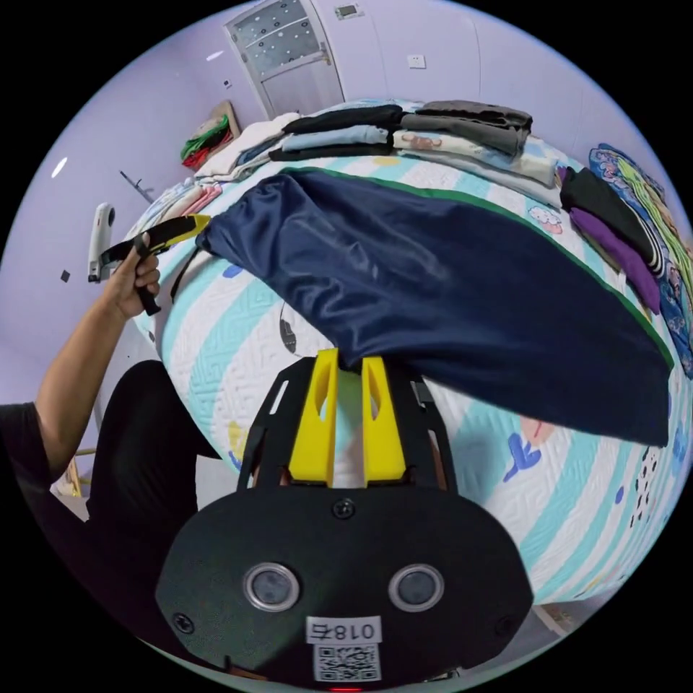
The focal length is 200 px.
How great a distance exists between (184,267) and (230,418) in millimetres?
295

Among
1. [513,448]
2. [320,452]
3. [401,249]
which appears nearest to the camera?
[320,452]

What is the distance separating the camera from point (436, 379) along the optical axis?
157mm

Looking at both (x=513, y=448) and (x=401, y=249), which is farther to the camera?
(x=401, y=249)

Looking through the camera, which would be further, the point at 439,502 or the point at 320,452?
the point at 320,452

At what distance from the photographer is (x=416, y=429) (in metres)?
0.073

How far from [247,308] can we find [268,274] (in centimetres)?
4.6

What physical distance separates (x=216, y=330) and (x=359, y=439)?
0.668 ft

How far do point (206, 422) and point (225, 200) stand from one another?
1.586 ft

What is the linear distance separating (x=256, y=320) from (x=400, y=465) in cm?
20.0

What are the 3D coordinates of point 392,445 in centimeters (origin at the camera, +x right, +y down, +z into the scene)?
(1.7, 3.3, 6.7)

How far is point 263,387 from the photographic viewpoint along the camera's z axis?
18.4 centimetres

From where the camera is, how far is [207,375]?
20.9 cm

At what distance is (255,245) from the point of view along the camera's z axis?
0.221 meters

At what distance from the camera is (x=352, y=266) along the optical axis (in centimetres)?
19.2

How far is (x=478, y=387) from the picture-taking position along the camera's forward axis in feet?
0.478

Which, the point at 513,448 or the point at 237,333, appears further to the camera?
the point at 237,333

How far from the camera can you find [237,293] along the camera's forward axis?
0.746 feet

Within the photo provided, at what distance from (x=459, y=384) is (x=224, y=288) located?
29.0cm

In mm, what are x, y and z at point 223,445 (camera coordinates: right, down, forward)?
(-145, 109, 204)

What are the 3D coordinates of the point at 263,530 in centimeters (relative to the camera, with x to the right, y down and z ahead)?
(-2.1, 4.5, 3.8)

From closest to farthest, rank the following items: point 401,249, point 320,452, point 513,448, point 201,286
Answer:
1. point 320,452
2. point 513,448
3. point 401,249
4. point 201,286

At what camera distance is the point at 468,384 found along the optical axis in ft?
0.484
